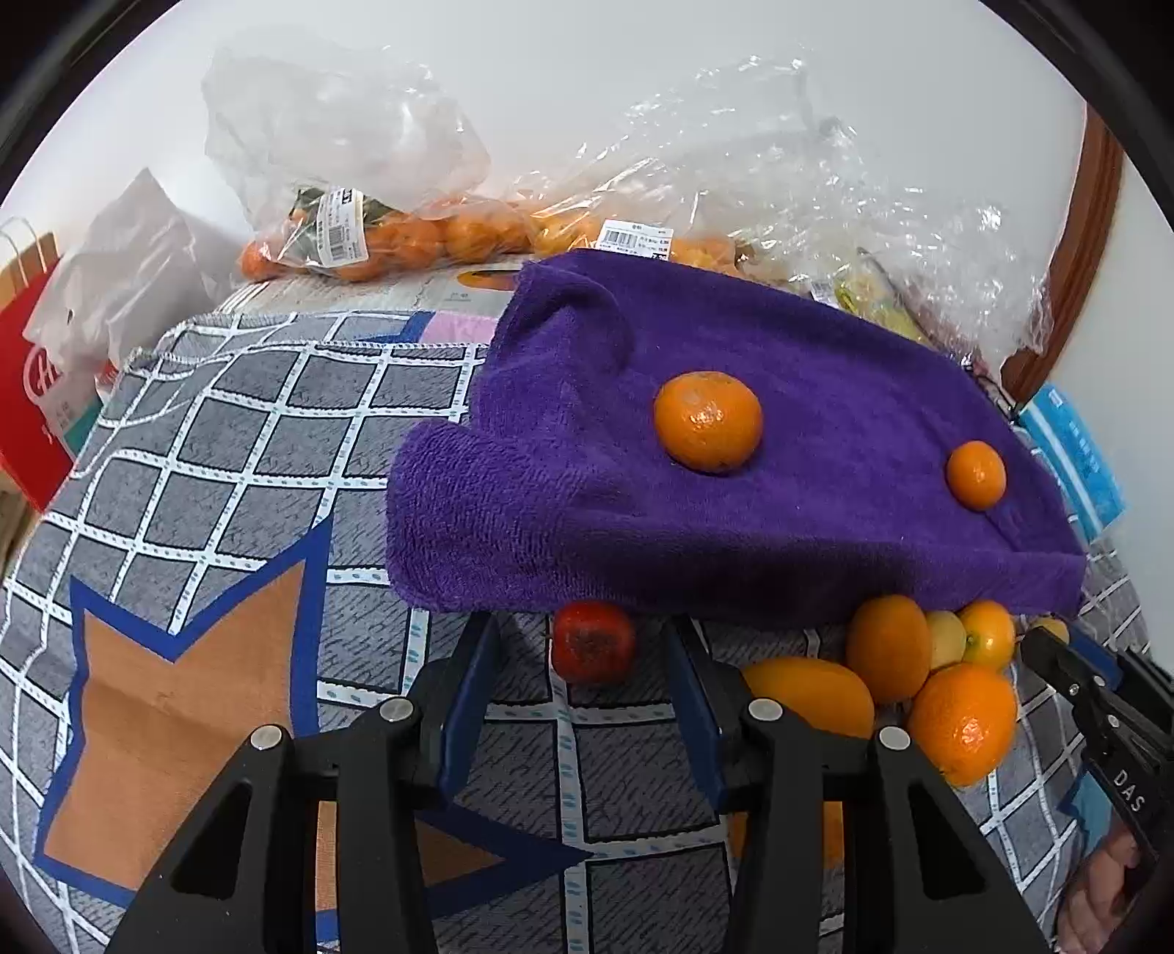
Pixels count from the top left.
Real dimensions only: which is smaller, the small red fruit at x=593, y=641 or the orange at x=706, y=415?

The small red fruit.

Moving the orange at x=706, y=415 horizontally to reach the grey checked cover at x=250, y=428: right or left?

Left.

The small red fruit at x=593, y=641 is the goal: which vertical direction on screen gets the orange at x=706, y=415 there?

Down.

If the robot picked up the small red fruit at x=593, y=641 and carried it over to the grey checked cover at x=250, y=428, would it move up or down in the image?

Up.

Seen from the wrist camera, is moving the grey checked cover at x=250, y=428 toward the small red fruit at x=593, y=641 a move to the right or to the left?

Right.

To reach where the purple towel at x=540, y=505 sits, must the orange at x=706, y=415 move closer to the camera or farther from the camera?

Closer.

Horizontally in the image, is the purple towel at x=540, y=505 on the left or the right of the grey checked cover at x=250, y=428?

Right.

